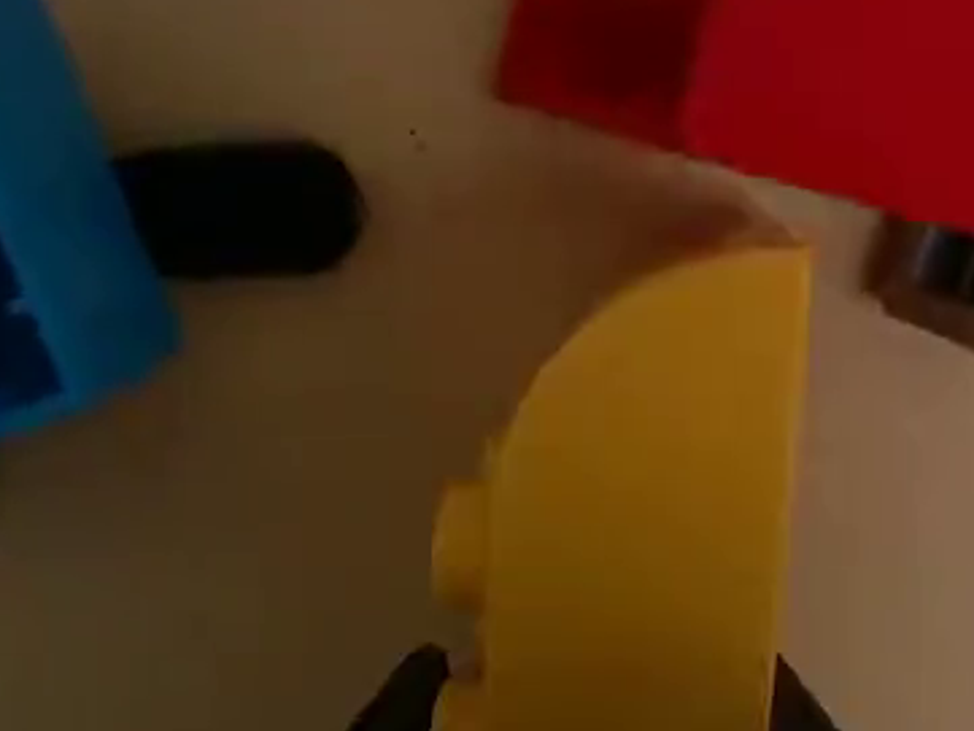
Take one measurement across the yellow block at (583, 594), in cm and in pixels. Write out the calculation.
True size ≈ 2.4 cm
Endpoints: (433, 579), (780, 614)
Size in pixels = √((780 - 433)² + (614 - 579)²) = 349 px
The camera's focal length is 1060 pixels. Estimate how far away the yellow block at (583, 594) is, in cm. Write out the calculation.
Depth = focal length × true size / size in pixels = 1060 × 2.4 / 349 = 7.3 cm
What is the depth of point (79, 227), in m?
0.078
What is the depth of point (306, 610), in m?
0.104
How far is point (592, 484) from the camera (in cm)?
7.1
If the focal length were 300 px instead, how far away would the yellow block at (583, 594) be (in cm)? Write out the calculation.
Depth = focal length × true size / size in pixels = 300 × 2.4 / 349 = 2.1 cm
